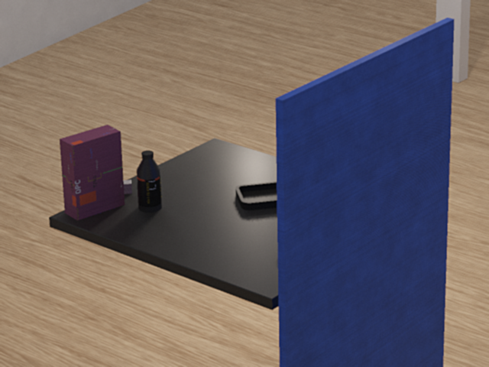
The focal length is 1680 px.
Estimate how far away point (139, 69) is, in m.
7.450
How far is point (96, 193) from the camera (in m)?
4.209
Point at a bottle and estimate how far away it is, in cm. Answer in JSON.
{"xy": [149, 183], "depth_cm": 420.1}
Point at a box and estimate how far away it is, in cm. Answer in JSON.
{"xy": [92, 172], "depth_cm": 418.0}
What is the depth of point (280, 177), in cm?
364.5
